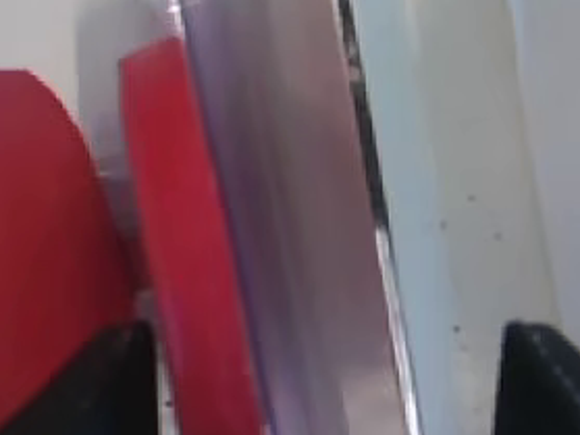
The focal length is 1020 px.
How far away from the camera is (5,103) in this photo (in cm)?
13.4

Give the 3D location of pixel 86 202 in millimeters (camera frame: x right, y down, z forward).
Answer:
(-32, -2, 160)

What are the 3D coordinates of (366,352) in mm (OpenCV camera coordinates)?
(14, 24, 187)

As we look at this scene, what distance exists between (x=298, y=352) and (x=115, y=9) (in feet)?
0.229

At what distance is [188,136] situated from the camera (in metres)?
0.107

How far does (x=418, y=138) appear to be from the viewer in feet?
0.570

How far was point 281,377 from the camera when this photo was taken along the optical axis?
0.627 ft

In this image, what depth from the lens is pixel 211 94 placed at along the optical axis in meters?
0.174

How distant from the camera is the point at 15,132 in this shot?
13.5cm

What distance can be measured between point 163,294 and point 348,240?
81 millimetres

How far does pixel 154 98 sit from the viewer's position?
113 mm

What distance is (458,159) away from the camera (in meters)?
0.175

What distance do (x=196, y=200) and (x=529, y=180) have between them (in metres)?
0.088

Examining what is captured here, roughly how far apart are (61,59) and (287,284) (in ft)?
0.184

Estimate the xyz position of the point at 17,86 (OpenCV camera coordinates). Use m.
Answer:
(-0.037, -0.018, 0.140)

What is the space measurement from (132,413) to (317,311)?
80 mm

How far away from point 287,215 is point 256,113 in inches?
0.75

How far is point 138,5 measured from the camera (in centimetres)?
17.0
